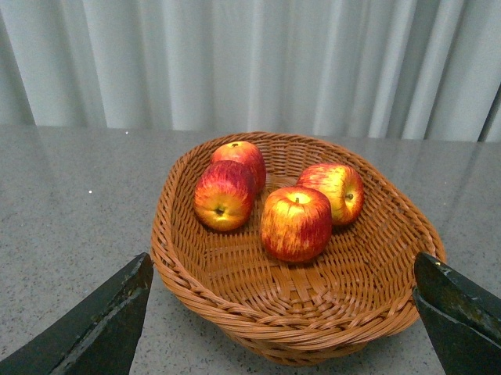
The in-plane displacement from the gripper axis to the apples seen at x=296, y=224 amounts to 0.031 m right and 0.089 m down.
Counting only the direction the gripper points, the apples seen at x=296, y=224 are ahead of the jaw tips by 0.141 m.
